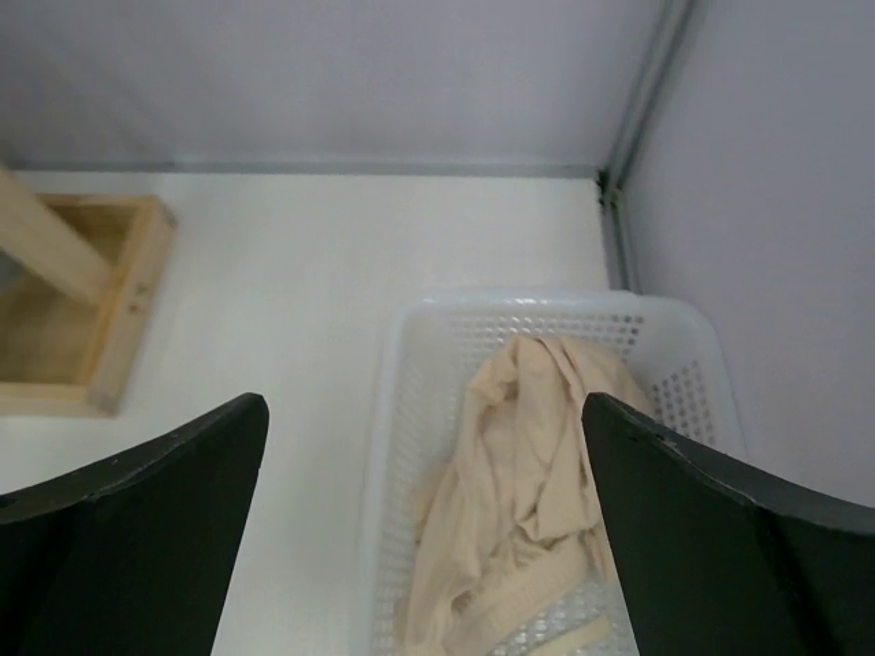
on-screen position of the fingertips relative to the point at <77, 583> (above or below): above
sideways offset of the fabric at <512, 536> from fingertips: 6.1 centimetres to the right
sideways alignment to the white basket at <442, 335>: 0.9 centimetres to the right
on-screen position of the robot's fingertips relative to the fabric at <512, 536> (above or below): above
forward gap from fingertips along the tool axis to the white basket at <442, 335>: 21.9 centimetres
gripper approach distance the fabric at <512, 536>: 6.2 centimetres
